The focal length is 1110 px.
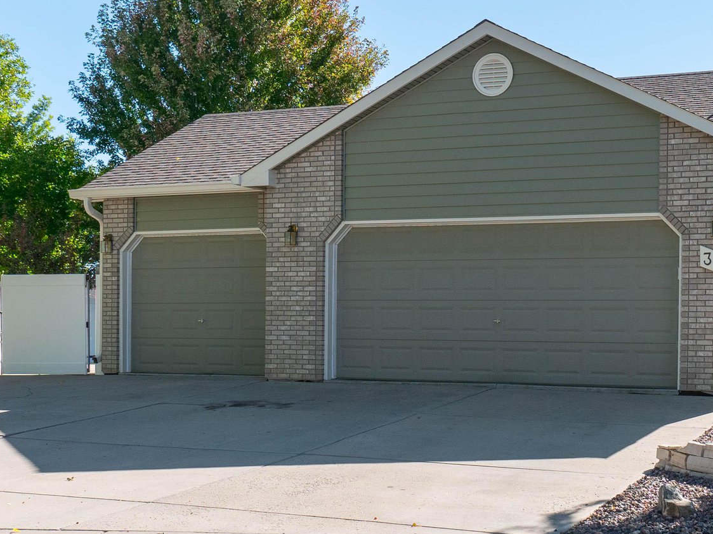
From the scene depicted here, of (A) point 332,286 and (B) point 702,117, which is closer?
(B) point 702,117

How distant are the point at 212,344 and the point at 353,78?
1692 cm

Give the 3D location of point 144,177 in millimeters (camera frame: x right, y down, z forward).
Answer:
(-3358, -1474, 18504)

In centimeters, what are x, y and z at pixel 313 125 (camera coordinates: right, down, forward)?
(-76, -250, 1972)

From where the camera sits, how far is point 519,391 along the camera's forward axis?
45.1ft

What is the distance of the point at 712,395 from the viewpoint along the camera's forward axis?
12.8 m

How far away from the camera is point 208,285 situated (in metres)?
17.8

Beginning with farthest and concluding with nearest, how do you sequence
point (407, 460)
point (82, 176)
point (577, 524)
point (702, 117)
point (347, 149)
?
point (82, 176)
point (347, 149)
point (702, 117)
point (407, 460)
point (577, 524)

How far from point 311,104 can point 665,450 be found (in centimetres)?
2474

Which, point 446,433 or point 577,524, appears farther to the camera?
point 446,433

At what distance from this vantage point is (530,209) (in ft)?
46.7

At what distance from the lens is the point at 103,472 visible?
976cm

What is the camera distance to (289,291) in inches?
631

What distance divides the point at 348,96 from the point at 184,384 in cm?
1846

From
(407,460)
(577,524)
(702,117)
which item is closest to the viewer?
(577,524)

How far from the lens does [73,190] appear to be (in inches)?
742

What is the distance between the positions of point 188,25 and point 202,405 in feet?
63.8

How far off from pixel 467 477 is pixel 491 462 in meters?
0.66

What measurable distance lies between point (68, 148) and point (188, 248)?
1160 centimetres

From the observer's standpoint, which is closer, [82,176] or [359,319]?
[359,319]

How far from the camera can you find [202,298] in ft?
58.7

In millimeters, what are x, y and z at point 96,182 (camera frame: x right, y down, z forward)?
(-4086, -1380, 18519)

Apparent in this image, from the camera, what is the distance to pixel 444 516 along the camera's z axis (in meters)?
7.72
